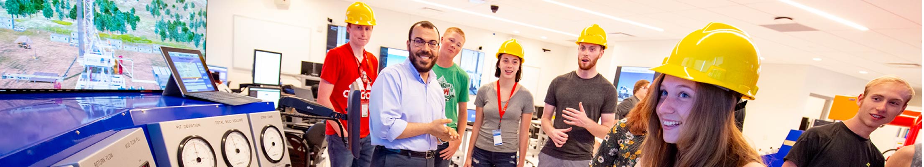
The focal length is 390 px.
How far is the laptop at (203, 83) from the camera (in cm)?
127.5
